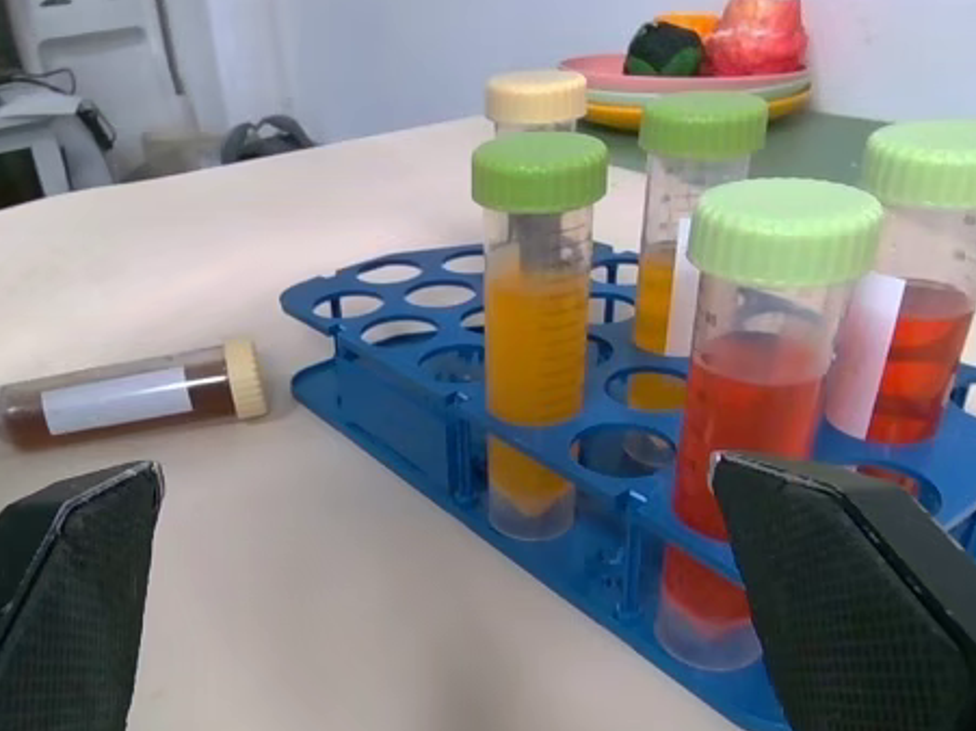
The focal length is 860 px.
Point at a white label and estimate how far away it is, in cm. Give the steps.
Pixel: (143, 396)
Edges: (43, 414), (186, 388)
Apparent size = √((186 − 43)² + (414 − 388)²) = 145 px
Real size ≈ 5.4 cm
Depth = focal length × real size / apparent size = 860 × 5.4 / 145 = 32.0 cm
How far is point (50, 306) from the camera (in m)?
0.464
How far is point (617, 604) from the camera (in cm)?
22.6
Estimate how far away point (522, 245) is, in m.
0.212
